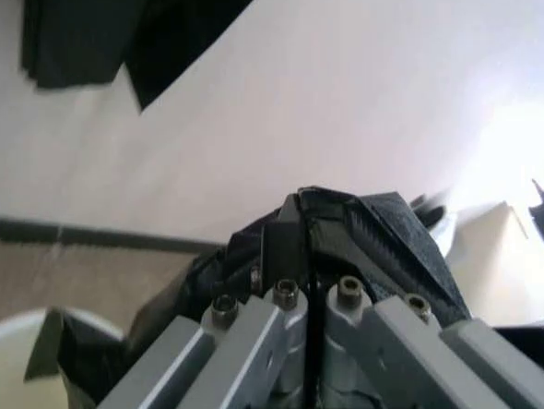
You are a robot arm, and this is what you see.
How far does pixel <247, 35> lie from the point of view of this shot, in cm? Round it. 44 cm.
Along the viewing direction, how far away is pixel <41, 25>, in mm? 251 mm.
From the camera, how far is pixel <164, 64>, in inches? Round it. 14 in.
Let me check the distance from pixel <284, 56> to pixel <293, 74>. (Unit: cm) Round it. 5 cm.
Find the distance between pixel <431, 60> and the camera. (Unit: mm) 686 mm.
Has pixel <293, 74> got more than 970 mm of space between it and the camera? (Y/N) N.
